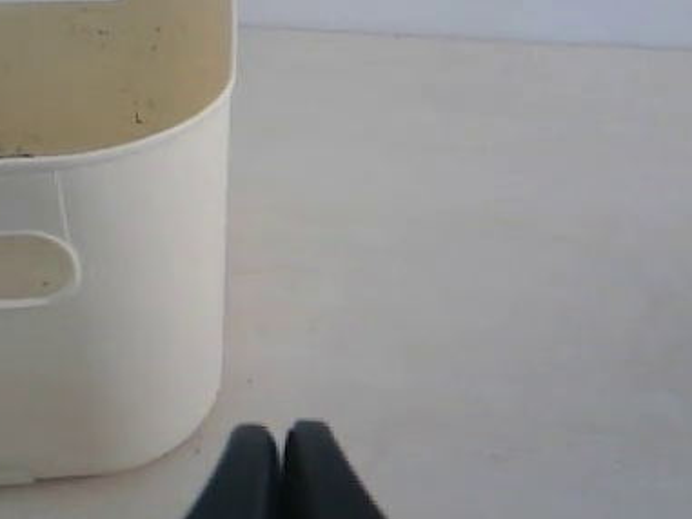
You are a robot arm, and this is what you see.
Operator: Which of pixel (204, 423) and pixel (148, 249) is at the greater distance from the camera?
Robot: pixel (204, 423)
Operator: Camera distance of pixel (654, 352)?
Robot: 0.393 meters
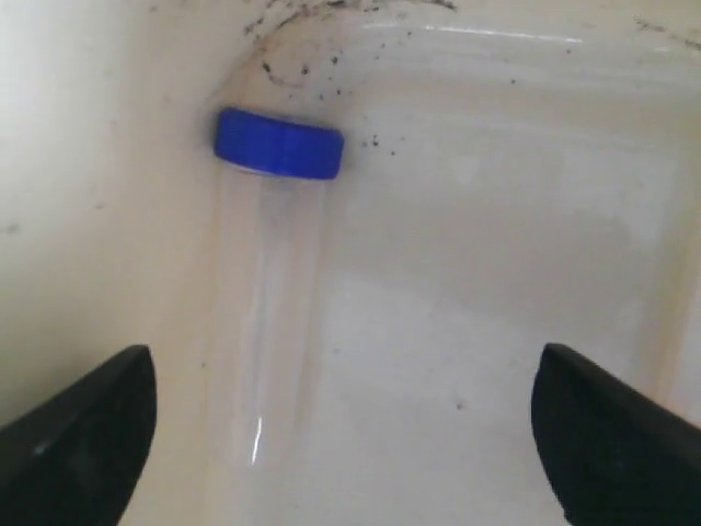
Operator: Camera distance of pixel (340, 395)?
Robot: 0.178 meters
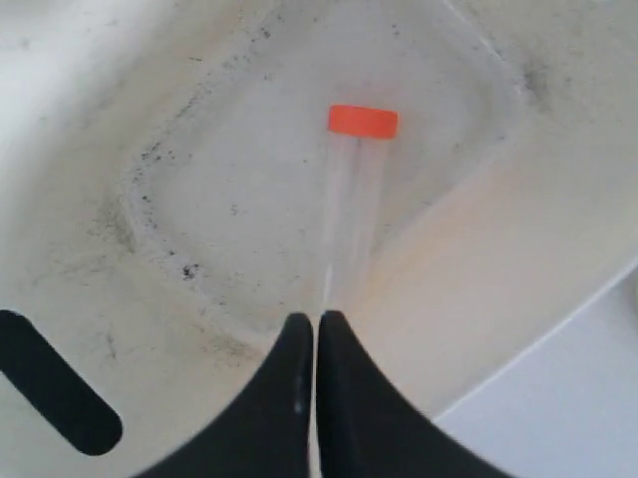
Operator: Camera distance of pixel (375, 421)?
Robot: 0.073 meters
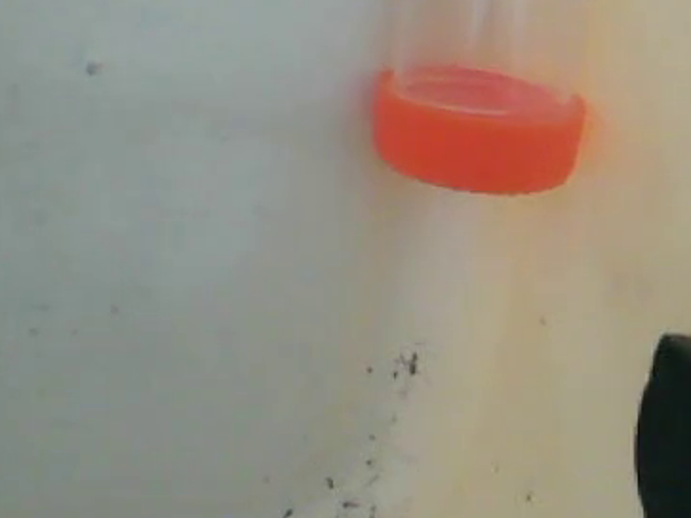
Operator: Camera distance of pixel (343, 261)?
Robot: 0.175 meters
